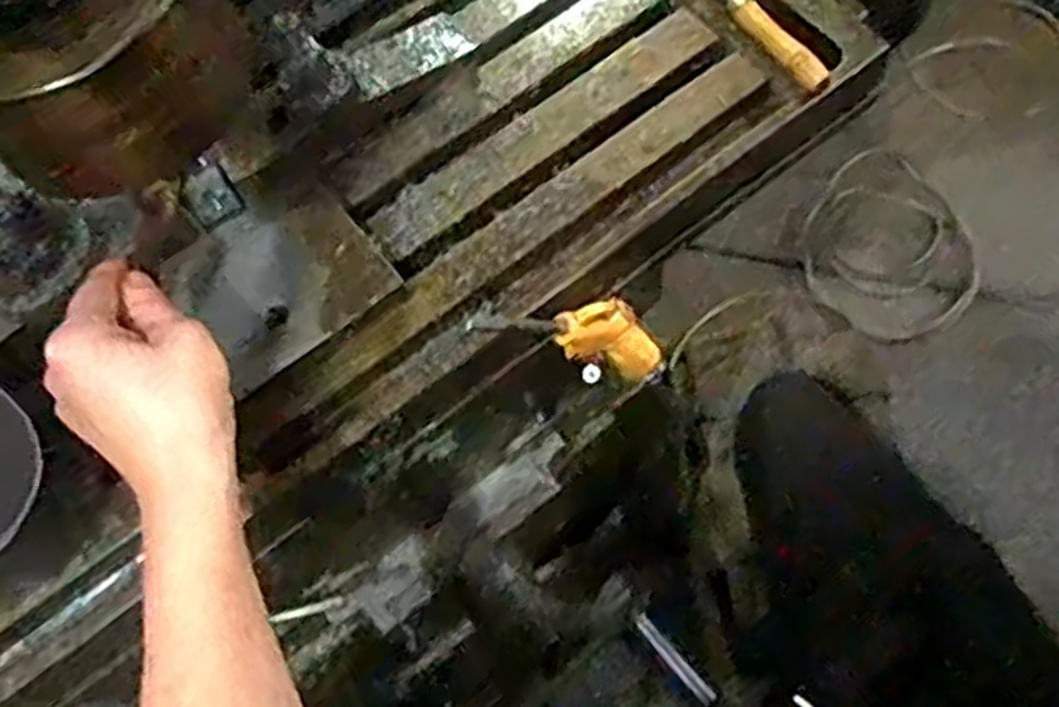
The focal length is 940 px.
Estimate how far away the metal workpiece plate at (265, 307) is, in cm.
52.0
